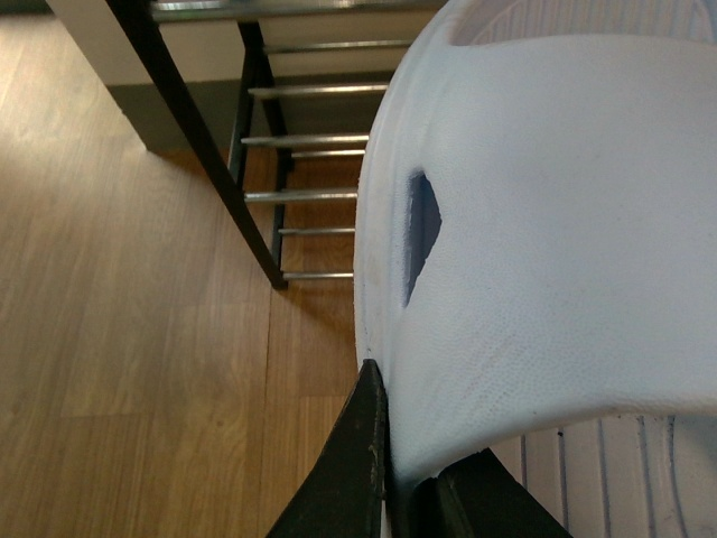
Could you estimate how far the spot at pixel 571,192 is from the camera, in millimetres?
70 millimetres
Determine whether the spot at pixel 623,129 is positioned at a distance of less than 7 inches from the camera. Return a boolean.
True
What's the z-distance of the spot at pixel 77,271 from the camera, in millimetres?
611 millimetres
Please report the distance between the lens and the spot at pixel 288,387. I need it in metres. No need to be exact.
0.54 metres
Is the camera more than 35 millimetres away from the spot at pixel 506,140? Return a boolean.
True
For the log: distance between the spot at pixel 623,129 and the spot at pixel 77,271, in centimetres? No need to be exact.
69 centimetres
